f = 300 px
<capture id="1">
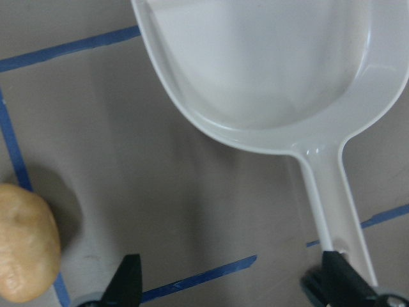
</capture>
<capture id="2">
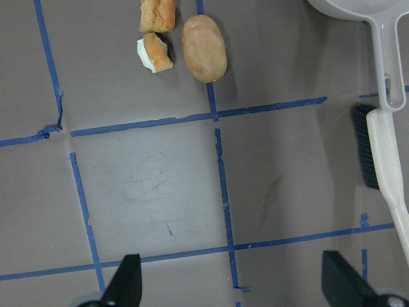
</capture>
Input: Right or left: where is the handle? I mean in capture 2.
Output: right
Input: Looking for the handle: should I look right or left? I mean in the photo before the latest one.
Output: right
